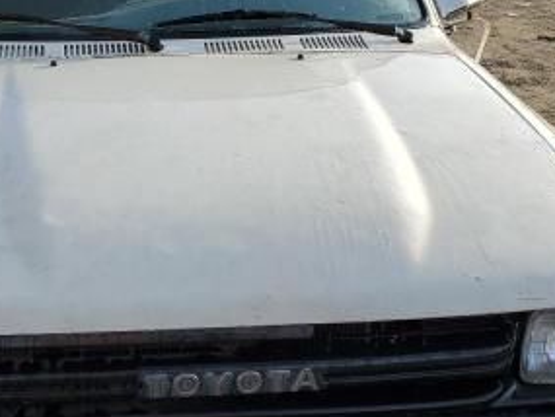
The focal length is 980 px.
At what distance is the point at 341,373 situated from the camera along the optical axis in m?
1.86

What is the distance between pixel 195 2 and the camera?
299cm

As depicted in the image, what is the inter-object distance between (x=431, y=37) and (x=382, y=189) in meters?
1.14

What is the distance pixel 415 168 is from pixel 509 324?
427mm

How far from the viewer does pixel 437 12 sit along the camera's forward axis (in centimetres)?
325

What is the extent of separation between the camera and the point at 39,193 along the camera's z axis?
1.96 meters

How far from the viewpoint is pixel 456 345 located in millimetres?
1914

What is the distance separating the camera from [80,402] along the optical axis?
1.79 m

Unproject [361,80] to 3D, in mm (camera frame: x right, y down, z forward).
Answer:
(221, -341, 2668)

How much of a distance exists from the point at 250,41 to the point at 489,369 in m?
1.33

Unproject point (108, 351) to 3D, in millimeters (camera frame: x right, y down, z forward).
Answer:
(-308, 261, 1761)

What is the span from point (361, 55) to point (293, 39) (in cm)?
21

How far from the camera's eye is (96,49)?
2.78 m

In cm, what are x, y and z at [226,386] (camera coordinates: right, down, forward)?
(-9, 33, 181)

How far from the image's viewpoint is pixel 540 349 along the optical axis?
1960 mm

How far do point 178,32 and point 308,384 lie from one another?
54.8 inches

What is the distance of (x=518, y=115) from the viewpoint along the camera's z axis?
257 cm

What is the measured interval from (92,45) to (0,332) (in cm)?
132
